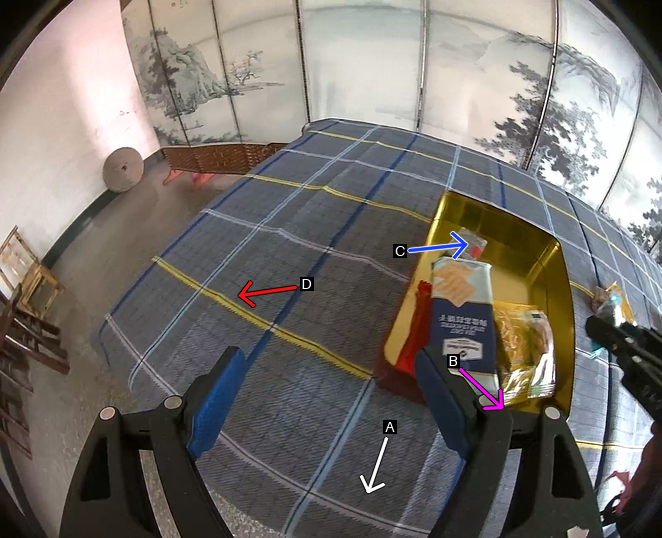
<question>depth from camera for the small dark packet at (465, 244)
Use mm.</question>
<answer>244 mm</answer>
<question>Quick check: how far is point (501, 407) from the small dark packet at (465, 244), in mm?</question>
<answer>219 mm</answer>
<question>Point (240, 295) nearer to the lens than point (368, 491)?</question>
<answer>no</answer>
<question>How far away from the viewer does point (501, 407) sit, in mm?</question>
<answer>61 mm</answer>
